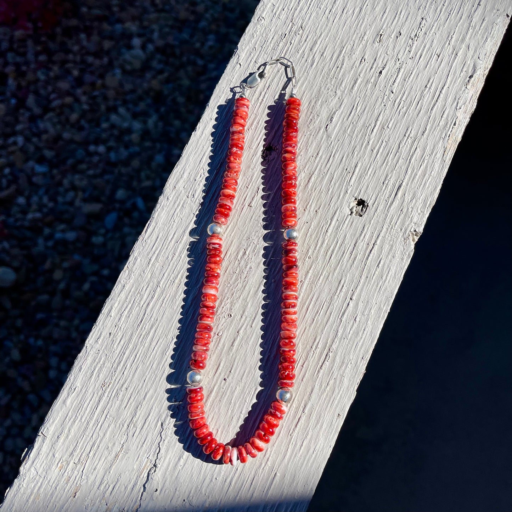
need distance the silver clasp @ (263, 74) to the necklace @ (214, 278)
Close to 118mm.
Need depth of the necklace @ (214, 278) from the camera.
349mm or so.
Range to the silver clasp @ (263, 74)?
Roughly 371mm from the viewpoint.
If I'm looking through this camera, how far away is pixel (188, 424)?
About 340mm from the camera.
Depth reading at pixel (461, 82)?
It's 364mm away.
